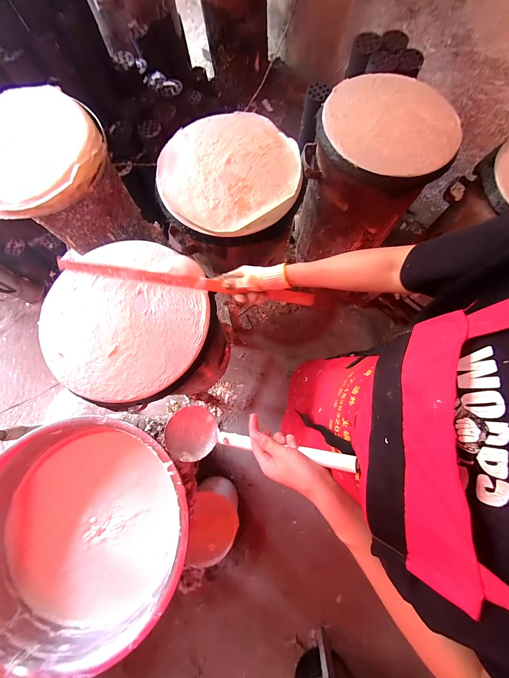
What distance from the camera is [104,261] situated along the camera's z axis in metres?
0.56

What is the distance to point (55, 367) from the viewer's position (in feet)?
1.70

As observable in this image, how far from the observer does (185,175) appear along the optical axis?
0.63 meters

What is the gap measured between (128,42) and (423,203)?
1743 millimetres

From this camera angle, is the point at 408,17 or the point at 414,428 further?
the point at 408,17

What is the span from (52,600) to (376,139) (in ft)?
4.83

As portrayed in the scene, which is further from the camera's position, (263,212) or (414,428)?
(263,212)

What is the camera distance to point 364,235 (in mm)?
863

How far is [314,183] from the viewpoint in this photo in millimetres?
821

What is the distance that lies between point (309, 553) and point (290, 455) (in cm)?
132.1

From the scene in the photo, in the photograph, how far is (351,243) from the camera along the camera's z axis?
0.90m

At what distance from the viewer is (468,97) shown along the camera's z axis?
1.12m

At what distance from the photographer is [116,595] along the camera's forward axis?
61.2 cm

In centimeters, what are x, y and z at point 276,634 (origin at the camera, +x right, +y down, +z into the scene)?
(10.0, 135.5, 107.4)

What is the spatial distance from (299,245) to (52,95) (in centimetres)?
92.5

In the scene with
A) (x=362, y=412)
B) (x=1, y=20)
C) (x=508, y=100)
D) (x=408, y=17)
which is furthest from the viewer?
(x=408, y=17)

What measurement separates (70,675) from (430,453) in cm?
88.3

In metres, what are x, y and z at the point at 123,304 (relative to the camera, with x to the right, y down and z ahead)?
(-0.296, -0.079, 0.537)

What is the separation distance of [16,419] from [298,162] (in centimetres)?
187.8

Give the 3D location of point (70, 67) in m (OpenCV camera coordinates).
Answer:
(-0.658, -0.972, 0.855)

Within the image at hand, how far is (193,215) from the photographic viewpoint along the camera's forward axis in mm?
599

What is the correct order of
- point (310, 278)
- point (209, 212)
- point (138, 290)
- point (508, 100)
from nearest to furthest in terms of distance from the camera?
point (310, 278), point (138, 290), point (209, 212), point (508, 100)

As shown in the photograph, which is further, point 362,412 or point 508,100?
point 508,100
